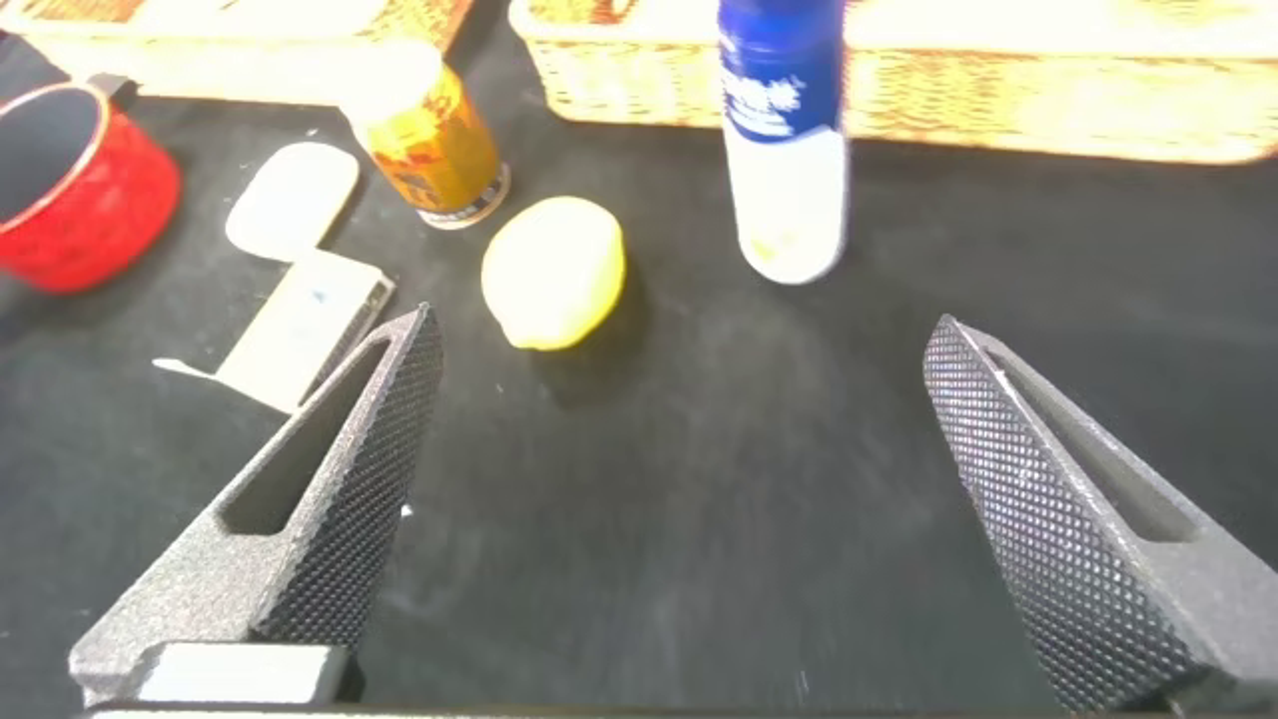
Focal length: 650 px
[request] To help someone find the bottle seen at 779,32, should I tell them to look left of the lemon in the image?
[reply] no
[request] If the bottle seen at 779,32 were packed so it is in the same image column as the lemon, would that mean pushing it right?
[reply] no
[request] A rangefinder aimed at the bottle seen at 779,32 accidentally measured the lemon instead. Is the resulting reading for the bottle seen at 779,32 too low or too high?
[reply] too high
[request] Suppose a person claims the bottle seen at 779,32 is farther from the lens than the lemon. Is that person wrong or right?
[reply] wrong
